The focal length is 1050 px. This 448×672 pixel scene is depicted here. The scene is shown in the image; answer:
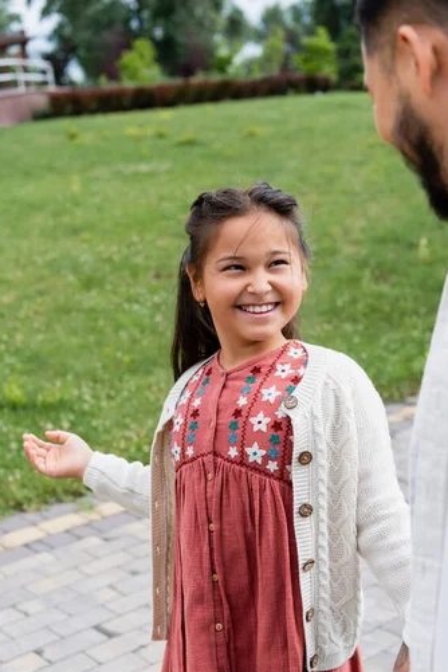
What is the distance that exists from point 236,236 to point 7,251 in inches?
350

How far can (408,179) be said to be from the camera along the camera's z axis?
13.1 metres

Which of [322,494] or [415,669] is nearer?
[415,669]

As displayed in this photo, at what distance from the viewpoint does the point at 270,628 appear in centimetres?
225

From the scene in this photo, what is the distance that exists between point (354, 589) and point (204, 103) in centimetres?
2391

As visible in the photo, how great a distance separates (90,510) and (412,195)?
26.2ft

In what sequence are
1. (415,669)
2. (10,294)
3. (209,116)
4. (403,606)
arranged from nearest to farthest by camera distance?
1. (415,669)
2. (403,606)
3. (10,294)
4. (209,116)

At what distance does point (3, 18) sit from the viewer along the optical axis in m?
50.9

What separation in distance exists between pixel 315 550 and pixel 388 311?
6.67 m

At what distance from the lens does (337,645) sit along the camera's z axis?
2.27 meters

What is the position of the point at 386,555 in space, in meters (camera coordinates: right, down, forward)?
(0.34, 0.46, 2.20)

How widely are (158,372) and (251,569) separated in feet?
17.0

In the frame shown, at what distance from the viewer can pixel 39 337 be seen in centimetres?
833

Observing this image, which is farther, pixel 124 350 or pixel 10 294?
pixel 10 294

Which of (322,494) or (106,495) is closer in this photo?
(322,494)

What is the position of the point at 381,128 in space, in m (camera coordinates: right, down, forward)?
(0.22, -0.29, 1.47)

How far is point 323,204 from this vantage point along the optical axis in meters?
12.1

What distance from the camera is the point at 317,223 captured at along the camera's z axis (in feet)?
37.0

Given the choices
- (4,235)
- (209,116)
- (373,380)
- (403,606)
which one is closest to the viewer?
(403,606)

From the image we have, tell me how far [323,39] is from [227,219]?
111ft

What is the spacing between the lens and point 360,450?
2.24 metres

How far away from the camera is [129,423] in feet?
20.9

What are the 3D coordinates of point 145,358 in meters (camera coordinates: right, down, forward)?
(-0.58, 0.17, 7.71)
